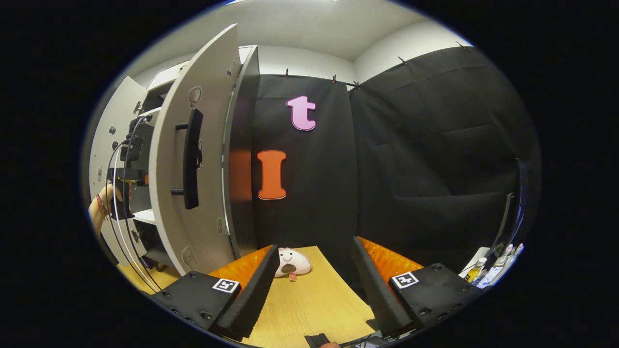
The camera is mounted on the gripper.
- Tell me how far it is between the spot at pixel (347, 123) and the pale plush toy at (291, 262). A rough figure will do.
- About 982 millimeters
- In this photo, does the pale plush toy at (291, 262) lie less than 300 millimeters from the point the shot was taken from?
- Nope
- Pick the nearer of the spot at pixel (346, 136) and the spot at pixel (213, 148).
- The spot at pixel (213, 148)
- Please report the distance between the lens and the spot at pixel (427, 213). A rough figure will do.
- About 575 millimeters
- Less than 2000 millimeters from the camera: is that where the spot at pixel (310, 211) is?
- Yep
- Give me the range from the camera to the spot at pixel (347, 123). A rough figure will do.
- About 965 millimeters
